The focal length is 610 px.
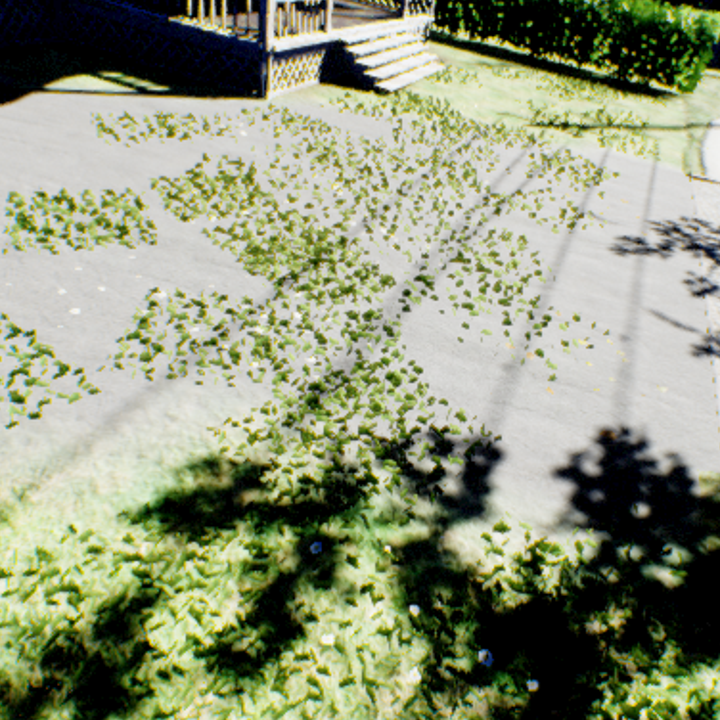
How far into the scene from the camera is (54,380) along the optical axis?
5.41 metres

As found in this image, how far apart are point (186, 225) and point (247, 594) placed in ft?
17.1

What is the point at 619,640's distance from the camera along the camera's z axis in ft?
12.9

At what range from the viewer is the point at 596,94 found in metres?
18.5

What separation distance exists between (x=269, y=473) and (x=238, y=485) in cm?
24

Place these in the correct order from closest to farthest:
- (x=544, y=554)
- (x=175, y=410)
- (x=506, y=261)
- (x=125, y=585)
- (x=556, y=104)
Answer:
(x=125, y=585), (x=544, y=554), (x=175, y=410), (x=506, y=261), (x=556, y=104)

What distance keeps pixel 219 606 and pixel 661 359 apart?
5.37m

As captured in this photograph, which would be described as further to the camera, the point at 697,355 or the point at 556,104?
the point at 556,104

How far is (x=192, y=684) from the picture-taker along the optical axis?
3.53m

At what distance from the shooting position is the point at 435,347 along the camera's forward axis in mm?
6395

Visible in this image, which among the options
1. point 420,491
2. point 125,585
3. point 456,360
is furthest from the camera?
point 456,360

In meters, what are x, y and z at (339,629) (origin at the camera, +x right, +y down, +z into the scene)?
(-0.10, 1.64, 3.90)

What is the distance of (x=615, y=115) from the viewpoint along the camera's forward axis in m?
16.8

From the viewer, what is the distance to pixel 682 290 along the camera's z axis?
822 cm

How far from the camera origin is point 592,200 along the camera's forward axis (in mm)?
10711

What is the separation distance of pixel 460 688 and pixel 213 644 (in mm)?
1444

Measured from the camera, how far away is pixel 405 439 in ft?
17.3

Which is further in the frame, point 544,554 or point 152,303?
point 152,303

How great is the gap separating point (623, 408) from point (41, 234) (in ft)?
21.3

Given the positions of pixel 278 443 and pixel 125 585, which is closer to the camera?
pixel 125 585

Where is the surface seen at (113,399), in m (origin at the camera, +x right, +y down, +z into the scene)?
(-1.96, 0.30, 5.30)

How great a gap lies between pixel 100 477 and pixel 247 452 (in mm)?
1014

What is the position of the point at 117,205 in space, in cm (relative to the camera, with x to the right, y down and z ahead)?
(-295, -194, 795)
